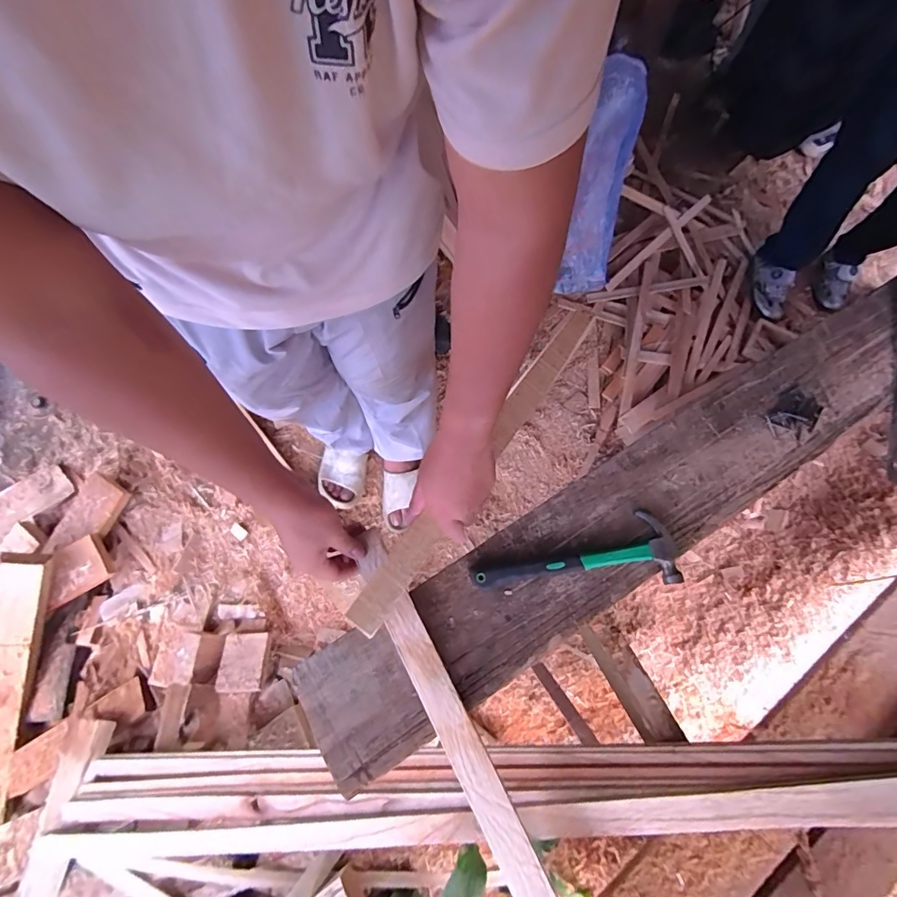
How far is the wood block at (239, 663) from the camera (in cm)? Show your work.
Edge pixels: (249, 633), (236, 694)
True span across the line of sight: about 14.6 cm
Span in pixels = sqrt((249 - 236)^2 + (694 - 633)^2) = 62 px
Focal length: about 450 px
Distance = focal length * true span / span in pixels = 450 * 14.6 / 62 = 106.0 cm
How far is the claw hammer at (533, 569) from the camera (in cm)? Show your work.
Edge pixels: (469, 570), (676, 565)
True span across the line of sight: about 26.0 cm
Span in pixels = sqrt((676 - 469)^2 + (570 - 565)^2) = 207 px
Distance = focal length * true span / span in pixels = 450 * 26.0 / 207 = 56.5 cm
